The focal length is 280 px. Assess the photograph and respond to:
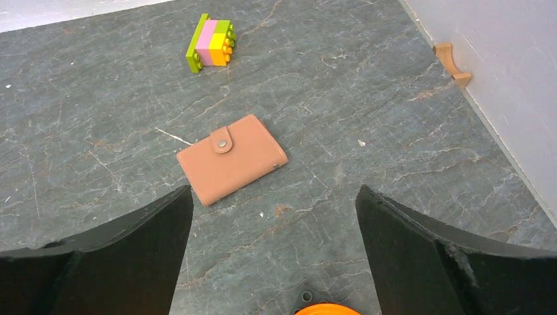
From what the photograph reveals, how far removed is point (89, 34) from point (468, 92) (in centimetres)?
60.9

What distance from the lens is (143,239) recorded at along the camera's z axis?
0.094 meters

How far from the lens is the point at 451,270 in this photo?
0.223ft

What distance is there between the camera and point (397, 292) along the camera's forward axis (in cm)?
9.9

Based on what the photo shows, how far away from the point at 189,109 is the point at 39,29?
1.213 ft

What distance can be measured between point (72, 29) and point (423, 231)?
0.627 metres

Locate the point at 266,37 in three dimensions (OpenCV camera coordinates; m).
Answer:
(-0.017, -0.189, 0.443)

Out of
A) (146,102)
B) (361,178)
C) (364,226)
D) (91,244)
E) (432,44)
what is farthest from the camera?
(432,44)

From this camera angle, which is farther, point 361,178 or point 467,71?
point 467,71

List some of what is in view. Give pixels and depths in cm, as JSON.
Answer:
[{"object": "card holder", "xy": [230, 158], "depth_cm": 31.6}]

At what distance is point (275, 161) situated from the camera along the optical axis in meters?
0.313

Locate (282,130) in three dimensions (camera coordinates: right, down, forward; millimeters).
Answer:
(7, -34, 354)

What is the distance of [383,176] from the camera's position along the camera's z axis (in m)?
0.314

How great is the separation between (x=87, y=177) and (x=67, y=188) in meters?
0.025

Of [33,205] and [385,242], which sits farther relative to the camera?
[33,205]

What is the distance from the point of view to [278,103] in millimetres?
375

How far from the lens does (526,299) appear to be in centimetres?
5.2

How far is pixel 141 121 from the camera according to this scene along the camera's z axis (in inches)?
14.95
